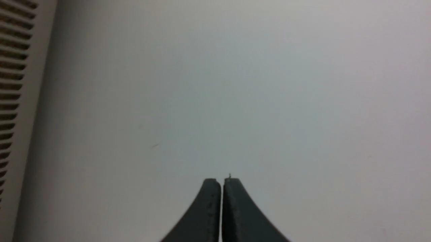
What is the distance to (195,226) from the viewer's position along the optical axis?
0.08 meters

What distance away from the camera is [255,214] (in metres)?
0.09

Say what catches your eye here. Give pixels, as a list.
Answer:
- ribbed panel (13, 67)
